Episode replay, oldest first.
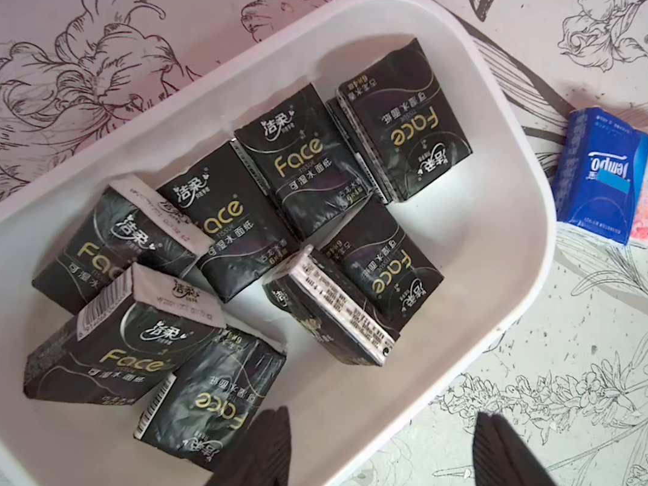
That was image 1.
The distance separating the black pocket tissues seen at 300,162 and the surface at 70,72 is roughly 122 millimetres.
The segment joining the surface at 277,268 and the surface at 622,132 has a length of 225 millimetres.
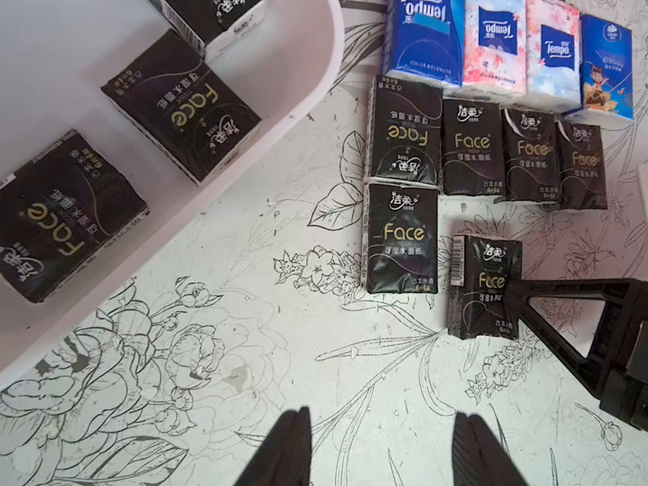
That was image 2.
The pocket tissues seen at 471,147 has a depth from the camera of 256 millimetres.
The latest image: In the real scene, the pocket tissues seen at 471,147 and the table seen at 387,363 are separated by 143 millimetres, point to point.
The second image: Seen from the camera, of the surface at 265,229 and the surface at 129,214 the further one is the surface at 265,229.
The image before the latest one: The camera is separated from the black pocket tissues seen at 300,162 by 209 millimetres.
